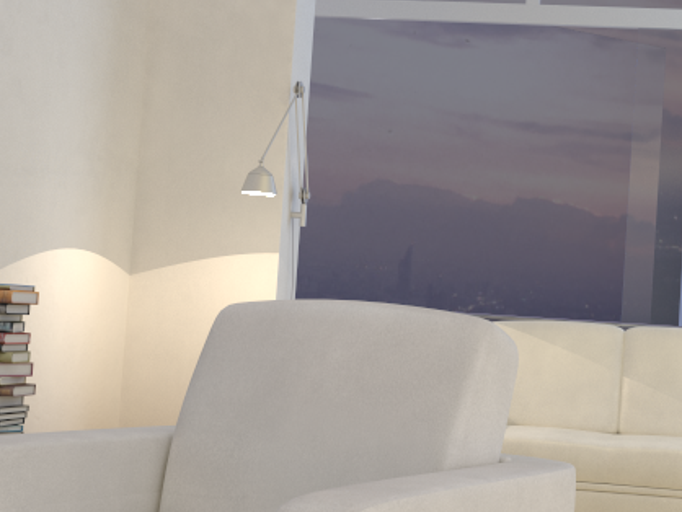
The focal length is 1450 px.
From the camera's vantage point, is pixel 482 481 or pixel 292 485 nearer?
pixel 482 481

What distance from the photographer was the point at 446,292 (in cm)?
1460

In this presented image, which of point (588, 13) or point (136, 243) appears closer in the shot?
point (136, 243)

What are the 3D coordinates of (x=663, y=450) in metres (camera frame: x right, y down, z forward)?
(1.30, 0.79, 5.77)

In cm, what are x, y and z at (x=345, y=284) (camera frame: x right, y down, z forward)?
(5, 28, 1408)

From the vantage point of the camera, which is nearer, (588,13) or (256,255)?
(256,255)

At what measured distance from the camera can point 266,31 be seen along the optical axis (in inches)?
268

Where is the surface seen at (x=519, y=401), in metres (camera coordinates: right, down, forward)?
(0.80, 0.66, 6.44)

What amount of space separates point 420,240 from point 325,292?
1.17 meters

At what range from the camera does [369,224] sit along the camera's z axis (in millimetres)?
14205

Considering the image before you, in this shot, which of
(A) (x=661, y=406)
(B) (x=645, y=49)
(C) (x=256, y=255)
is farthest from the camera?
(B) (x=645, y=49)

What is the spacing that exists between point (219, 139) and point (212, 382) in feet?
13.3

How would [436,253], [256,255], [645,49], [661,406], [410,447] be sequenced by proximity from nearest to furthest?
[410,447]
[661,406]
[256,255]
[645,49]
[436,253]

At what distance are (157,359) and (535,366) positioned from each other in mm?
1766

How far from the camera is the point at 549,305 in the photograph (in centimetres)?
1518

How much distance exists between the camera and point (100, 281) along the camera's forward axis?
6555 mm

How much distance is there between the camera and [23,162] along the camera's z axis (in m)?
5.74

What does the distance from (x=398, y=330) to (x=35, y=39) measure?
11.4 ft

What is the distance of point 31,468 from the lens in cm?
258

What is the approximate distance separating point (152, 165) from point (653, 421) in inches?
103

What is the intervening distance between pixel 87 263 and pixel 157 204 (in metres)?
0.61

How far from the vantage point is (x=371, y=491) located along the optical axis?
2.14m

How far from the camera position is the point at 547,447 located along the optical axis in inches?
231
